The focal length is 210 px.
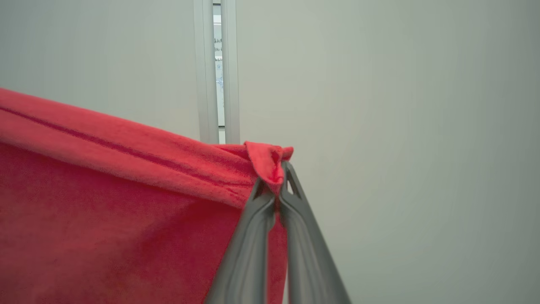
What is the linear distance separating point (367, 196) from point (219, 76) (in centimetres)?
41.9

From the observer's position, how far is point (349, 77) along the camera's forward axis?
17.77 inches

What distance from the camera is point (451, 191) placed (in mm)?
473

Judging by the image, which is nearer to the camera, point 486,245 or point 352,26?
point 352,26

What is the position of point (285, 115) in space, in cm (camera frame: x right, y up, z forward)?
(3.4, 7.6, 45.1)

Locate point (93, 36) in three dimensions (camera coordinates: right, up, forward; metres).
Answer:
(-0.383, 0.250, 0.434)

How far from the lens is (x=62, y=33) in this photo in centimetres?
43.1

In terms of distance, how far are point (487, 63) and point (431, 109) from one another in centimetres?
17.5

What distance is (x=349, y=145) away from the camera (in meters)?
0.46

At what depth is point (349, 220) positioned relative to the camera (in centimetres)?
47.0

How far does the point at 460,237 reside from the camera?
482 mm

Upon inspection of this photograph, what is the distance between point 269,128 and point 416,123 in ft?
1.08

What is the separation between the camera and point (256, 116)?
0.45 metres

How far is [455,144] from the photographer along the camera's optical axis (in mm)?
466

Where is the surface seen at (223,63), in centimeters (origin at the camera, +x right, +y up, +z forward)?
(-9.7, 18.5, 44.3)

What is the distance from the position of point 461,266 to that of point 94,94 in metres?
0.95

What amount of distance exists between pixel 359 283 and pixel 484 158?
1.364 ft

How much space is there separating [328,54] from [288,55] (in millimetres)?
88

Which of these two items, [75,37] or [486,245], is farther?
[486,245]

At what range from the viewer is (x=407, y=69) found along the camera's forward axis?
452 millimetres
